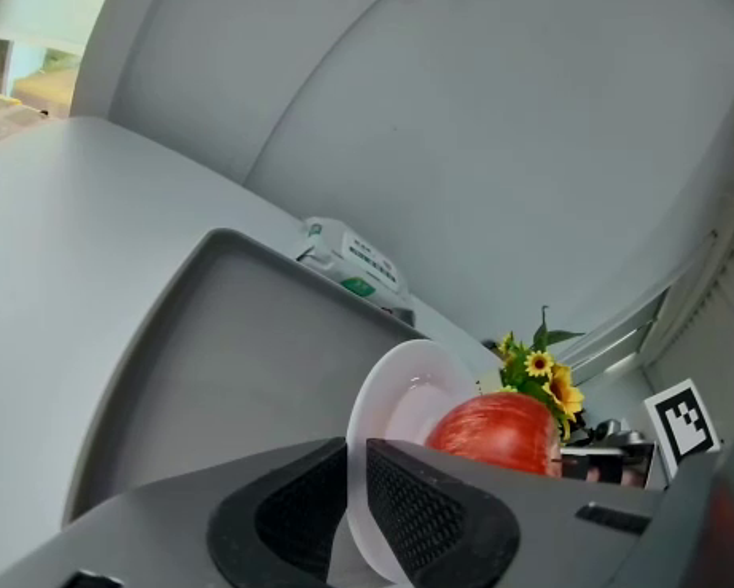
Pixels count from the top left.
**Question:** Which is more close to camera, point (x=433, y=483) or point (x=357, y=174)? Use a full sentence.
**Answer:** Of the two, point (x=433, y=483) and point (x=357, y=174), the one nearest the camera is point (x=433, y=483).

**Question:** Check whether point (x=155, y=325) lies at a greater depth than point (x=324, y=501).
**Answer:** yes

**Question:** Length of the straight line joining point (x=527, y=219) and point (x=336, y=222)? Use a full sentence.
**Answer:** Going straight from point (x=527, y=219) to point (x=336, y=222) covers 52.9 cm.

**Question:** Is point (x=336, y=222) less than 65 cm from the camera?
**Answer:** yes

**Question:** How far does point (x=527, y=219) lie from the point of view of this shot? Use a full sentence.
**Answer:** Point (x=527, y=219) is at a depth of 56.9 cm.

